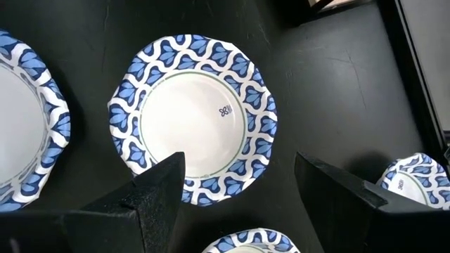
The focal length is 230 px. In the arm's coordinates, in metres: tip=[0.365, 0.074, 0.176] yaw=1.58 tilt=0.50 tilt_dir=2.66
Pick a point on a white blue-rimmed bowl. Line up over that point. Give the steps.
White blue-rimmed bowl: at (35, 127)
Spot straight below the gripper: (197, 150)
Gap right in the picture: about -0.167 m
Gap up in the picture: about 0.025 m
Picture right, in the arm's axes = (cos(yaw), sin(yaw)) = (cos(1.58), sin(1.58)) = (-0.009, 1.000)
Picture up, in the arm's axes = (-sin(yaw), cos(yaw)) = (-1.000, -0.009)
Move = gap right * picture right + gap up * picture up = -0.167 * (-0.009, 1.000) + 0.025 * (-1.000, -0.009) = (-0.023, -0.167) m
New position = tip + move = (0.365, 0.074) + (-0.023, -0.167) = (0.342, -0.093) m
Distance to move = sqrt((-0.023)^2 + (-0.167)^2) = 0.169 m
Lined up before moving (within 0.02 m)? 0.169 >= 0.02, so no
